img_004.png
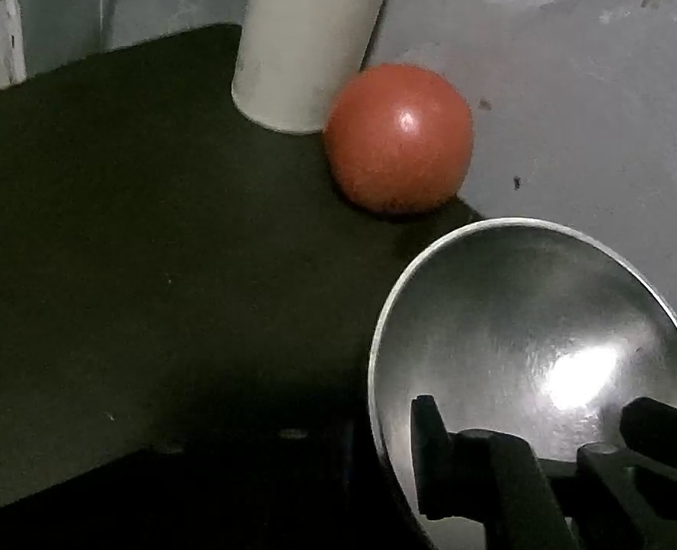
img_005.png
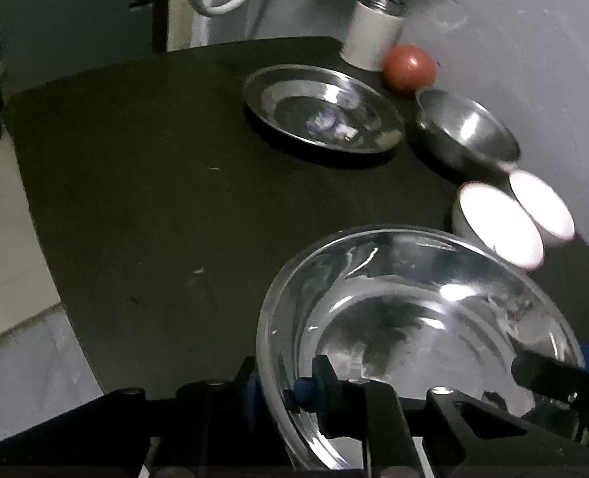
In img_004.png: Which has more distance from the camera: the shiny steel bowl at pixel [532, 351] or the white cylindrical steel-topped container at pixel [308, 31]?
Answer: The white cylindrical steel-topped container
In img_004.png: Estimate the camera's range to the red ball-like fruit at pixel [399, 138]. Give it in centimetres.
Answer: 23.4 centimetres
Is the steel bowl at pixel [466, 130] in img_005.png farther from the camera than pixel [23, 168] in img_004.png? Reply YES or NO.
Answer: YES
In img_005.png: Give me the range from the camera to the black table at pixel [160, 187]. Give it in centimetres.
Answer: 27.0 centimetres
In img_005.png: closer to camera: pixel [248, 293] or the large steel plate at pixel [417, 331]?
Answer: The large steel plate at pixel [417, 331]
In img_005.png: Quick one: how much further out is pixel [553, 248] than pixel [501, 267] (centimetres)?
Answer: 14.6 centimetres
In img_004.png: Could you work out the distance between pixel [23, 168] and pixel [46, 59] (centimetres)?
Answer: 37.4 centimetres
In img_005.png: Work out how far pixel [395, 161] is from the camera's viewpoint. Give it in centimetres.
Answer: 35.8 centimetres
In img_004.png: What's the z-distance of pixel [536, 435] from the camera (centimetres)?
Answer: 17.4 centimetres
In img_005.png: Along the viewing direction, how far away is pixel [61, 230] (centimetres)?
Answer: 22.6 centimetres
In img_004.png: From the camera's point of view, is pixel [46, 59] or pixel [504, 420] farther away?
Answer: Pixel [46, 59]
